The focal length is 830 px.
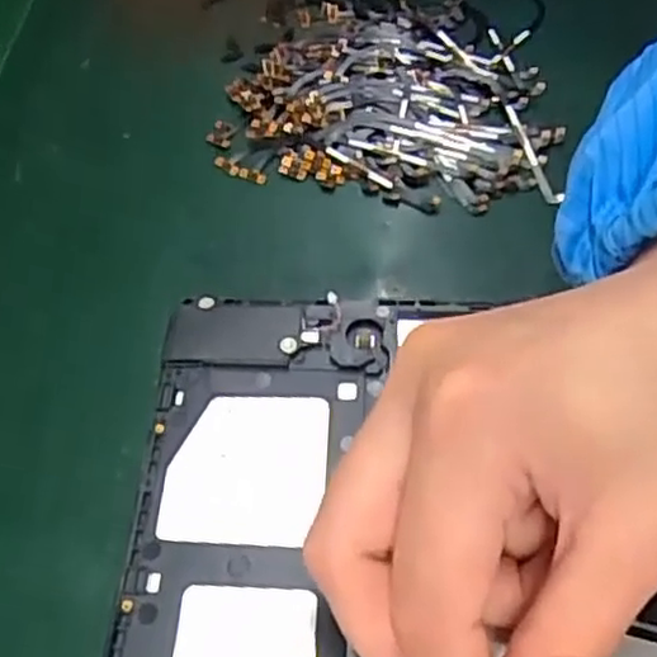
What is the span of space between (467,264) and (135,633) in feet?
0.53

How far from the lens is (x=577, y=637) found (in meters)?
0.17

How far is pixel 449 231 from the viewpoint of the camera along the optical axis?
11.81 inches

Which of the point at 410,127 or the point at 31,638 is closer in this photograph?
the point at 31,638

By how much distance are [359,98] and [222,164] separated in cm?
6.3

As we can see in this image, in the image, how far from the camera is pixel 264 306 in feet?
0.82

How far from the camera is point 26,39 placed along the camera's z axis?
374mm

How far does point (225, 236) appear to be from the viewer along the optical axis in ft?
1.02

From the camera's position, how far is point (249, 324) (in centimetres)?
24.5

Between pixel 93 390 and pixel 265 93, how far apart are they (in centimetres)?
14.7

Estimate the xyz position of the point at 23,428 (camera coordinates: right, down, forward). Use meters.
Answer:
(-0.099, 0.032, 0.265)

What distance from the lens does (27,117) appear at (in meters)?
0.34

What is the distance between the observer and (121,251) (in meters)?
0.31

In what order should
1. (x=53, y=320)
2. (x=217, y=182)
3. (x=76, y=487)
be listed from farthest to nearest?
(x=217, y=182)
(x=53, y=320)
(x=76, y=487)

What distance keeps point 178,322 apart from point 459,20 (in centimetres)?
21.1

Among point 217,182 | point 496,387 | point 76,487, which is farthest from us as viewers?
point 217,182

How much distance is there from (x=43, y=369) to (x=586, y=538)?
18.7 centimetres

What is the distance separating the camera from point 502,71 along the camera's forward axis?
0.35 metres

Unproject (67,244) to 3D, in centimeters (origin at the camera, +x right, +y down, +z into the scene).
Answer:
(-9.9, -3.2, 30.7)

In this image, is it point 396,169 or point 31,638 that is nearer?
point 31,638

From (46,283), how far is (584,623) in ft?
0.70

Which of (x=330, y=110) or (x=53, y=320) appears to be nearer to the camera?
(x=53, y=320)

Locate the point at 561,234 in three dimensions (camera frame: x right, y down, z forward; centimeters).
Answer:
(6.4, -2.7, 23.2)
